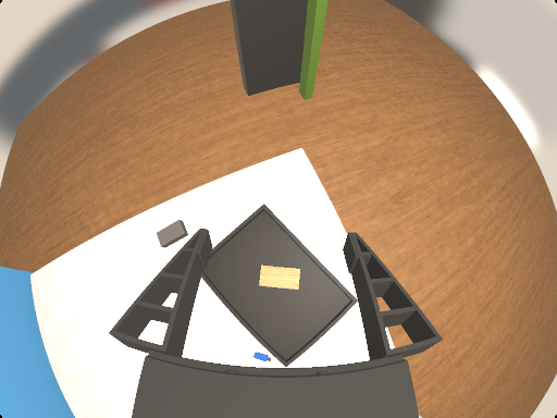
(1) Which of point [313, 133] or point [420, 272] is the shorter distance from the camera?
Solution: That's point [420, 272].
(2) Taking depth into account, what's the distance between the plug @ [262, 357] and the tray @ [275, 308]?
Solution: About 0.11 m apart.
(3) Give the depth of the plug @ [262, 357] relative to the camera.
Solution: Its depth is about 0.34 m.
